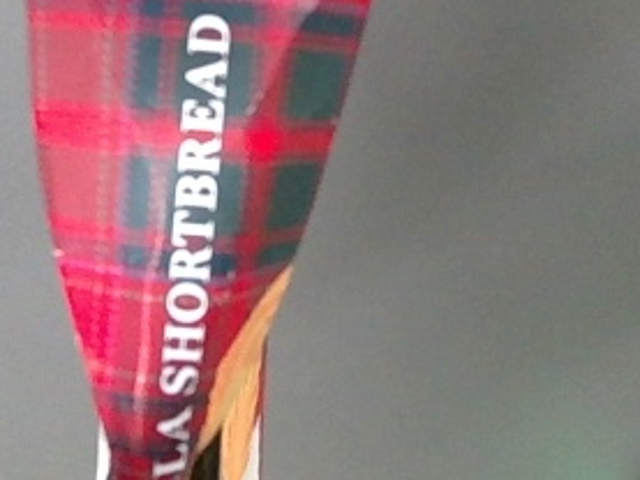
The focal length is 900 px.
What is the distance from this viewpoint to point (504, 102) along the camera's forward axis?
1.921 feet

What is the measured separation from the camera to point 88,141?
0.105 meters

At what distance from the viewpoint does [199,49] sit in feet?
0.334

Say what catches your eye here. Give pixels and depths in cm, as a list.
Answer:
- box (202, 114): 10.4 cm

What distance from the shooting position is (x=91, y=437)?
64.4 centimetres

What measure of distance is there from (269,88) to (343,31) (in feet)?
0.039

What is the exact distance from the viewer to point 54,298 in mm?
593

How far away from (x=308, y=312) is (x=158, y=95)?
530 mm

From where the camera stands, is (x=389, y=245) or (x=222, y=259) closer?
(x=222, y=259)

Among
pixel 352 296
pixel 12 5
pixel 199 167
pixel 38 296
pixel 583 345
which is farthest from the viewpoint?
pixel 583 345

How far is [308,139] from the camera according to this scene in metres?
0.110

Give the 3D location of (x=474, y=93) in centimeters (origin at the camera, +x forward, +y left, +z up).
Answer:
(57.9, -9.7, 9.4)

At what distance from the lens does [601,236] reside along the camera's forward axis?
0.640m

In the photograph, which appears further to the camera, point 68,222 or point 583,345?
point 583,345

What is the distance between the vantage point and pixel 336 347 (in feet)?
2.113

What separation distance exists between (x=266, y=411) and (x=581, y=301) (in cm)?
23.7

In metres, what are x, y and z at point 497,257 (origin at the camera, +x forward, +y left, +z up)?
(0.634, -0.120, -0.011)
